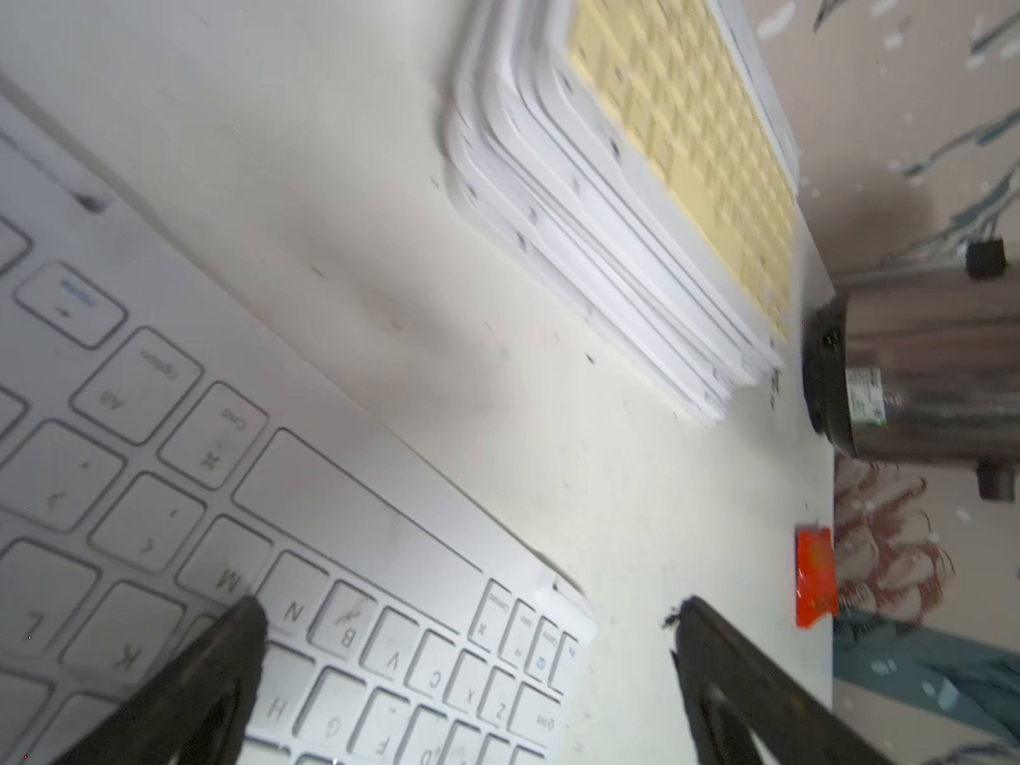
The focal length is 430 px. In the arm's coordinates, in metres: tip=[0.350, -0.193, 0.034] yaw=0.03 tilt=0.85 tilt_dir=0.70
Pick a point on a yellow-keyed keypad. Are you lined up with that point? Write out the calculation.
Yellow-keyed keypad: pixel (649, 49)
Going straight down, the gripper lands at: (405, 579)
Gap right in the image ≈ 0.082 m
Gap up in the image ≈ 0.158 m
Image right, in the arm's axes = (cos(yaw), sin(yaw)) = (cos(0.03), sin(0.03)) = (1.000, 0.030)
Image up, in the arm's axes = (-sin(yaw), cos(yaw)) = (-0.030, 1.000)
Move = gap right × image right + gap up × image up = 0.082 × (1.000, 0.030) + 0.158 × (-0.030, 1.000) = (0.077, 0.160) m
Goal = tip + move = (0.350, -0.193) + (0.077, 0.160) = (0.427, -0.033) m
Distance to move = √(0.077² + 0.160²) = 0.178 m
Lined up (within 0.02 m)? 0.178 ≥ 0.02, so no
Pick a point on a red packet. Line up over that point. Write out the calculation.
Red packet: pixel (815, 548)
Going straight down, the gripper lands at: (405, 579)
Gap right in the image ≈ 0.426 m
Gap up in the image ≈ -0.092 m (as if seen from straight overhead; perspective puts the point's pixel above the landing spot)
Image right, in the arm's axes = (cos(yaw), sin(yaw)) = (cos(0.03), sin(0.03)) = (1.000, 0.030)
Image up, in the arm's axes = (-sin(yaw), cos(yaw)) = (-0.030, 1.000)
Move = gap right × image right + gap up × image up = 0.426 × (1.000, 0.030) + (-0.092) × (-0.030, 1.000) = (0.429, -0.079) m
Goal = tip + move = (0.350, -0.193) + (0.429, -0.079) = (0.779, -0.272) m
Distance to move = √(0.429² + (-0.079)²) = 0.436 m
Lined up already (within 0.02 m)? 0.436 ≥ 0.02, so no
